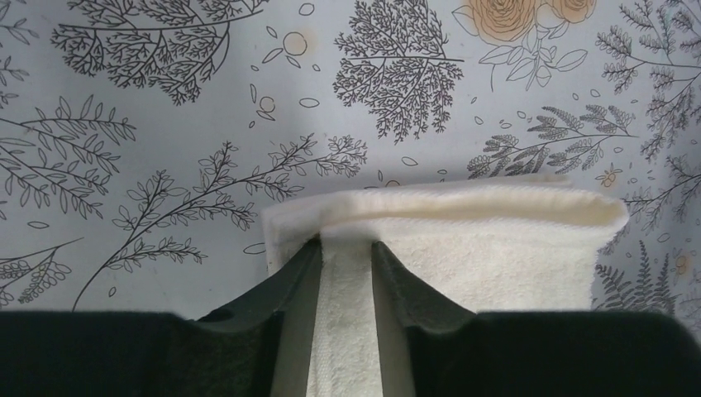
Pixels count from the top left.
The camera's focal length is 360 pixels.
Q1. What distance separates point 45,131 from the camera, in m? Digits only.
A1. 0.121

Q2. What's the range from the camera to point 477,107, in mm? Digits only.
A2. 169

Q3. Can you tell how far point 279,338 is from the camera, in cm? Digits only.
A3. 6.5

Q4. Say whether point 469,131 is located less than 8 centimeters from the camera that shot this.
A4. Nope.

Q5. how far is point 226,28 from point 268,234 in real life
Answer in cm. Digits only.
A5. 8.0

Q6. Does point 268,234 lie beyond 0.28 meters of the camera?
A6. Nope.

